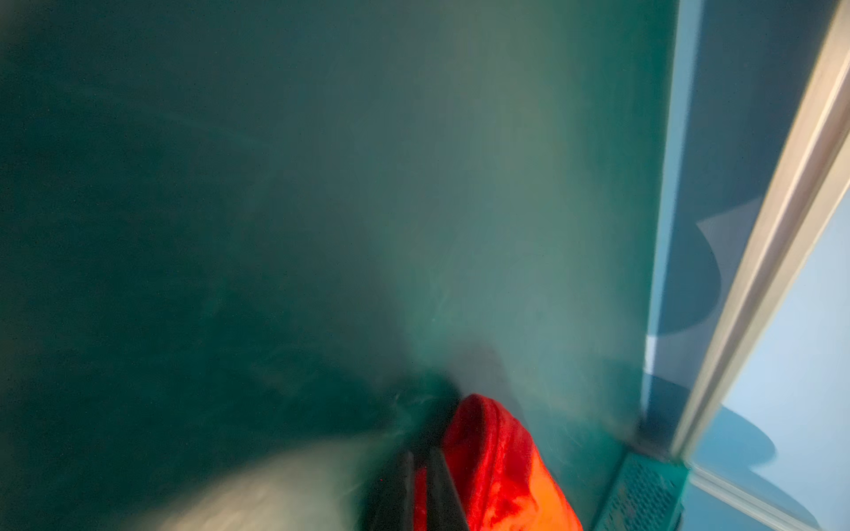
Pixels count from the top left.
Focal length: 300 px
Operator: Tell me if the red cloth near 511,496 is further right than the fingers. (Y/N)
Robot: Y.
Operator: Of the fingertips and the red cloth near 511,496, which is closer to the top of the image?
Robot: The fingertips.
